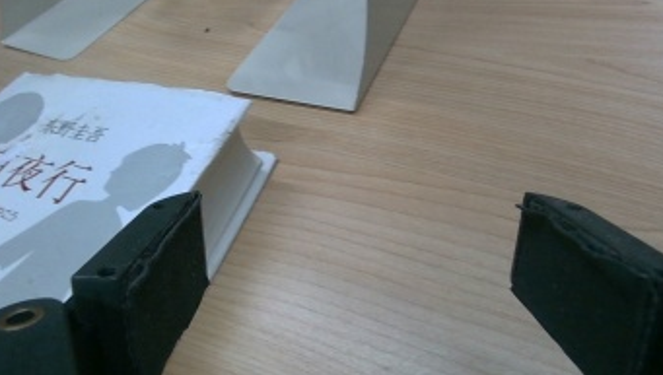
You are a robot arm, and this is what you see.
distance camera the spot at pixel (385, 53)
A: 119mm B: 337mm C: 168mm D: 238mm
=> D
distance camera the spot at pixel (628, 59)
A: 305mm B: 207mm
=> B
Looking at this photo, would you say the spot at pixel (308, 191) is nearer to the camera than the spot at pixel (55, 199)?
A: No B: Yes
=> A
Please compute the straight-line distance between the spot at pixel (55, 199) and the spot at pixel (628, 59).
A: 261mm B: 127mm C: 89mm D: 182mm
=> A
Checking: how far is the spot at pixel (582, 76) from the spot at pixel (531, 121)?
A: 39mm B: 62mm
=> A
The spot at pixel (531, 121) — depth?
A: 94mm B: 195mm
=> B
